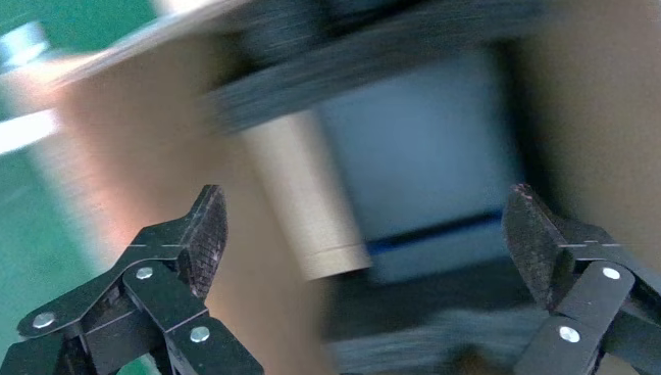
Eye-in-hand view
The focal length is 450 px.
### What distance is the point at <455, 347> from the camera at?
37.7 cm

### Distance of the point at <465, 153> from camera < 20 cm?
no

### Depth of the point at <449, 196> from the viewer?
39.2 cm

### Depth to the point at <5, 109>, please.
39.9 cm

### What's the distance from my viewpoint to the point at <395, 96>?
35.3 cm

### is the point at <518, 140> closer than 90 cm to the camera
yes

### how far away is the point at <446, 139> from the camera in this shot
36.7 cm

